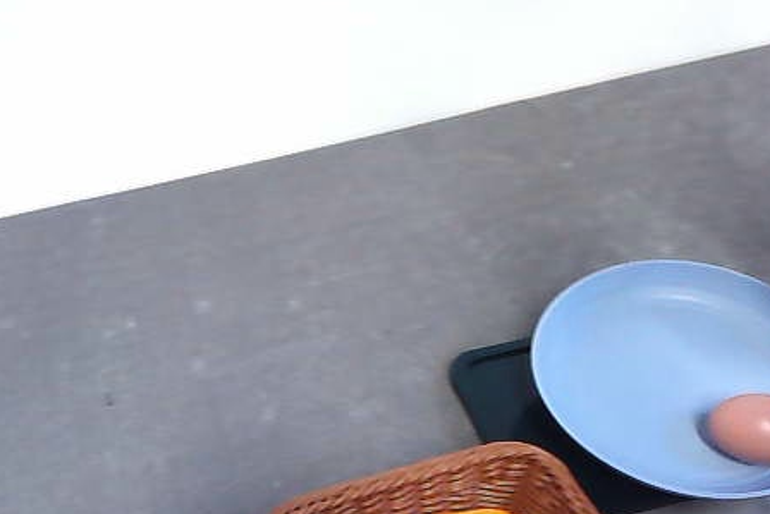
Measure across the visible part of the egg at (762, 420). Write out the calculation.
Real size: about 4.9 cm
Edges: (762, 394), (762, 463)
Size in pixels = 463 - 394 = 69 px
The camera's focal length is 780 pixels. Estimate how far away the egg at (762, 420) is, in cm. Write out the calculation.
Depth = focal length * real size / size in pixels = 780 * 4.9 / 69 = 55.4 cm
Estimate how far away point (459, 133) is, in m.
0.867
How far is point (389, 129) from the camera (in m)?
0.881
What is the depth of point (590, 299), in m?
0.639
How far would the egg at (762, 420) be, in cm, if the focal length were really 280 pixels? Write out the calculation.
Depth = focal length * real size / size in pixels = 280 * 4.9 / 69 = 19.9 cm
